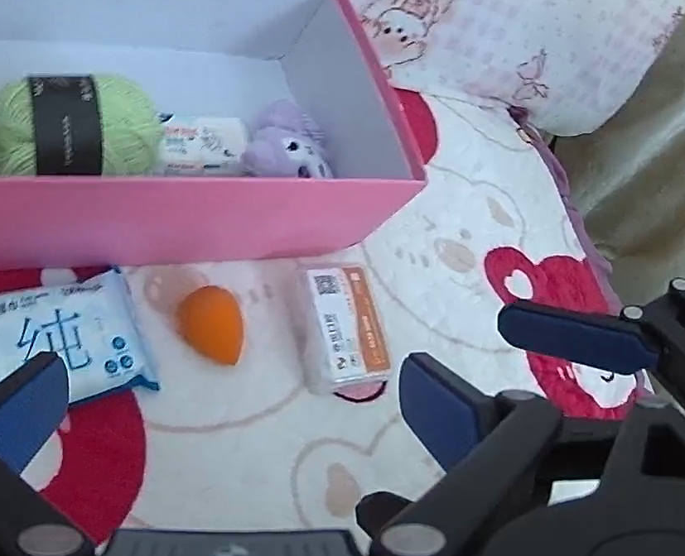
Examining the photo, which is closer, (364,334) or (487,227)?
(364,334)

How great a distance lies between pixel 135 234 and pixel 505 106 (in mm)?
523

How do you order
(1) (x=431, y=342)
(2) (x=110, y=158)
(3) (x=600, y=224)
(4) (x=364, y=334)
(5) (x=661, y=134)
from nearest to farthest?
(2) (x=110, y=158) → (4) (x=364, y=334) → (1) (x=431, y=342) → (5) (x=661, y=134) → (3) (x=600, y=224)

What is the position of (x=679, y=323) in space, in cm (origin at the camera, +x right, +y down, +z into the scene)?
(11.9, 1.8, 19.3)

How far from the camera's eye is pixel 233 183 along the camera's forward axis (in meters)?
0.331

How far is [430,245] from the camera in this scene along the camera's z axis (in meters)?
0.553

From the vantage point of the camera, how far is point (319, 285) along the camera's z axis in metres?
0.435

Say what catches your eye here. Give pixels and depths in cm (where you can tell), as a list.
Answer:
- purple plush toy (292, 150): 46.3 cm
- pink box (189, 221): 35.7 cm
- orange sponge (214, 333): 38.5 cm
- small white-and-orange carton (347, 331): 43.0 cm
- small white packet (206, 145): 44.3 cm
- blue wipes pack (48, 341)

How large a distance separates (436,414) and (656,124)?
94.4 centimetres

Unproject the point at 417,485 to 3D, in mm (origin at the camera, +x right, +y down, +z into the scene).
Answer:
(59, 151, 432)

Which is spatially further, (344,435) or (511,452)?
(344,435)

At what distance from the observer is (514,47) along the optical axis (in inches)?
25.36

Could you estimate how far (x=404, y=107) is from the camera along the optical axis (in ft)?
2.054

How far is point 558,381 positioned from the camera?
55.7cm

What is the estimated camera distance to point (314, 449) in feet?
1.339

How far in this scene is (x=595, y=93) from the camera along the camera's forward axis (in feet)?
2.456

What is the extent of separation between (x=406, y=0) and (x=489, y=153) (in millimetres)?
202
